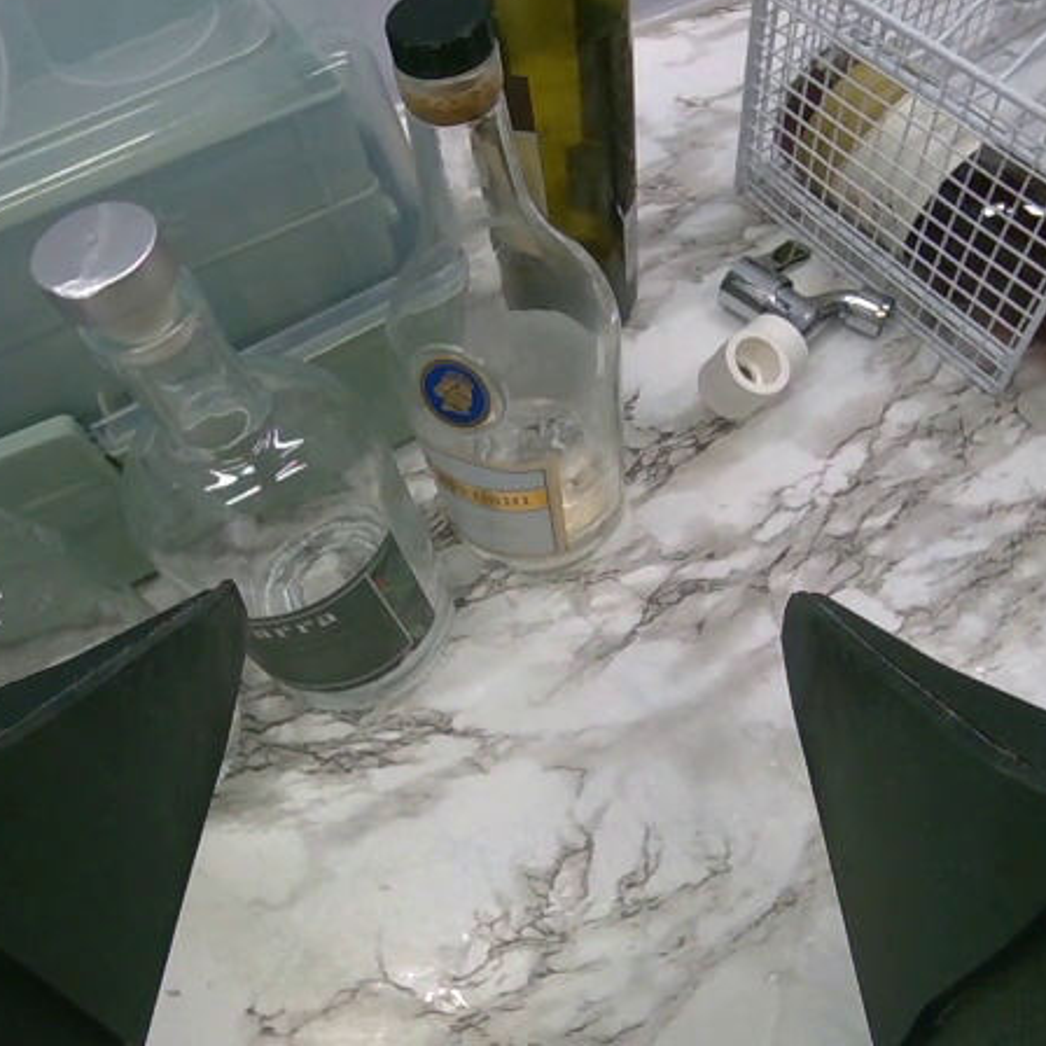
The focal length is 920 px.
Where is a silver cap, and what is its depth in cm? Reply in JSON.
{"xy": [106, 265], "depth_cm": 22.5}
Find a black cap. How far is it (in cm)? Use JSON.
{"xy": [442, 33], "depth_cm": 23.6}
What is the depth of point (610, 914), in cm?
35.8
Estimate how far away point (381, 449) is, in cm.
32.8
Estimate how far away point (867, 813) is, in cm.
11.1
